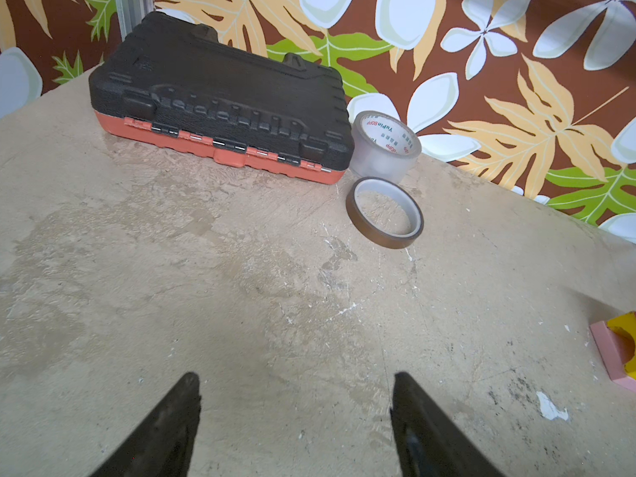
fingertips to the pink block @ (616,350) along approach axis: 0.144 m
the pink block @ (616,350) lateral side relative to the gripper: Right
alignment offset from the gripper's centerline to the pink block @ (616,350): Right by 0.335 m and down by 0.150 m
